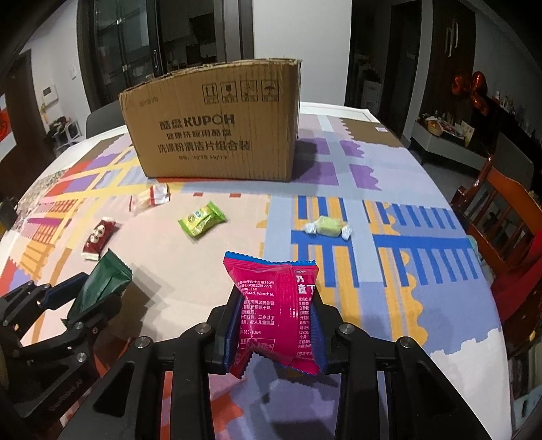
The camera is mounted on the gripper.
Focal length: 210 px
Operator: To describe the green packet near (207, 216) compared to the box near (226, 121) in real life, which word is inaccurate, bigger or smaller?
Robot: bigger
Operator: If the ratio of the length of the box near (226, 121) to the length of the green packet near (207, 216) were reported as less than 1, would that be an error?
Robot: yes
